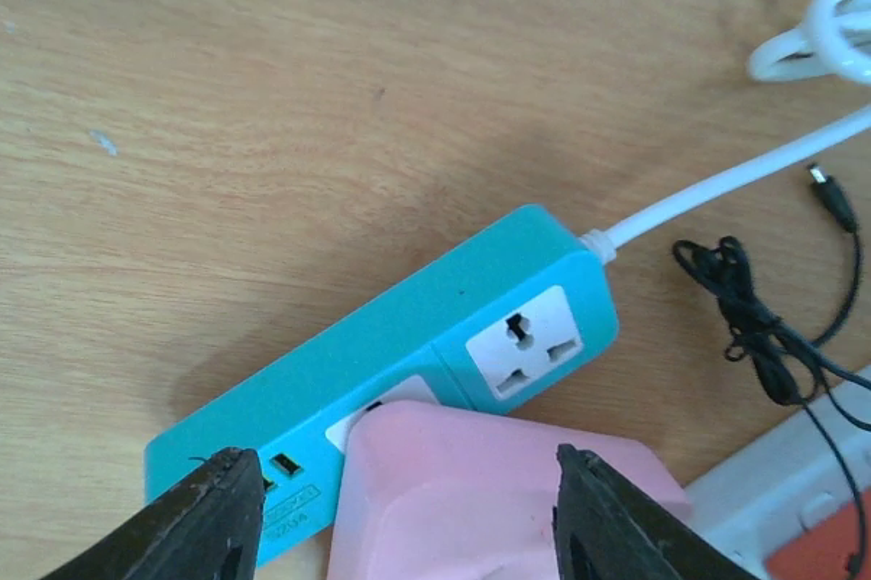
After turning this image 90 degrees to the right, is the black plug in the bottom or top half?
bottom

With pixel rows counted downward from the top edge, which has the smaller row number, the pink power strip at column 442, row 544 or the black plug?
the black plug

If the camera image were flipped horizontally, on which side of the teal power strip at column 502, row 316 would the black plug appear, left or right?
left

